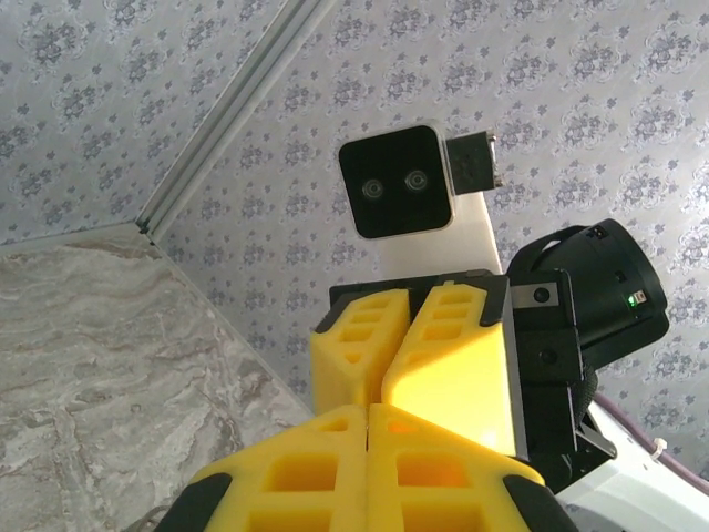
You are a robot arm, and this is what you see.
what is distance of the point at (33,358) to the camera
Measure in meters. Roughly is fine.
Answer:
About 0.50 meters.
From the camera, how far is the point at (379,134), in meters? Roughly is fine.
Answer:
That's 0.17 meters.
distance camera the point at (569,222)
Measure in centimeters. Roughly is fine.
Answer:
Estimated at 63 centimeters.
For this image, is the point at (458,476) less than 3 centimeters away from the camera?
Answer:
No.
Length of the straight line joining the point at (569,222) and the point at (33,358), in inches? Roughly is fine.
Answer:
Around 28 inches, point to point.
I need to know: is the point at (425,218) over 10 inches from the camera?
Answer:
No.
